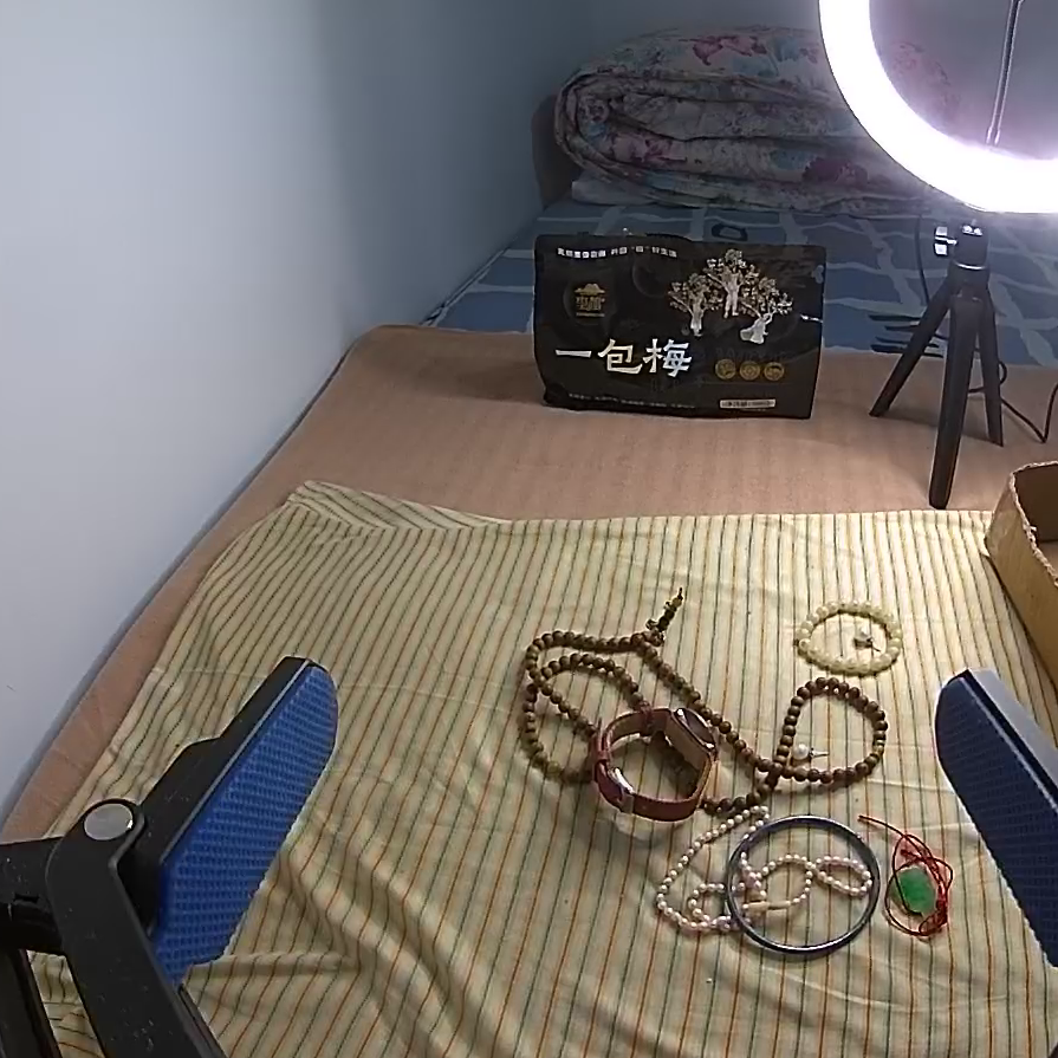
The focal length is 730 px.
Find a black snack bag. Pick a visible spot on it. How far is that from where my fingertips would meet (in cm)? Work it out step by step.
Where the fingertips would meet: at (627, 652), depth ≈ 13.1 cm
Black snack bag: at (681, 325), depth ≈ 57.6 cm
Forward = object depth − fingertip depth = 57.6 − 13.1 = 44.5 cm
Right of the fingertips ≈ 4.3 cm
Down from the fingertips ≈ -14.5 cm
Total distance = √(forward² + right² + down²) = √(44.5² + 4.3² + (-14.5)²) = 47.0 cm
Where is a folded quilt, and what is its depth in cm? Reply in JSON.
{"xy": [696, 117], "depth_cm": 113.1}
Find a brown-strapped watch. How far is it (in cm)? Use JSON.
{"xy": [655, 761], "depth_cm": 33.7}
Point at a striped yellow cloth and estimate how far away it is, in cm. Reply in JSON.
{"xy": [415, 947], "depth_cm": 25.1}
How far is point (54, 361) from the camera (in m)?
0.34
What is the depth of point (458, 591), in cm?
43.5
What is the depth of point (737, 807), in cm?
31.1
